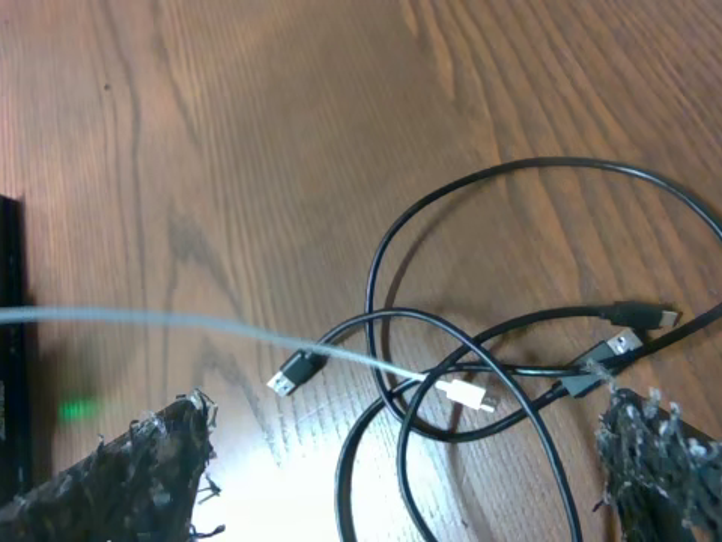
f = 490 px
(1) I need to know: is the spot at (x=611, y=348) nearer the camera than the spot at (x=458, y=205) is? Answer yes or no.
Solution: Yes.
(2) Need the farther of the spot at (x=190, y=128) and the spot at (x=441, y=286) from the camera.
Solution: The spot at (x=190, y=128).
(3) What's the z-distance of the spot at (x=250, y=264) from the camera?
Solution: Looks like 13.2 inches.
(4) What depth does the camera see the spot at (x=588, y=262) at?
Solution: 9.4 inches, roughly.
(5) Is distance camera to the spot at (x=345, y=348) smaller than 20 inches? Answer yes or no.
Solution: Yes.
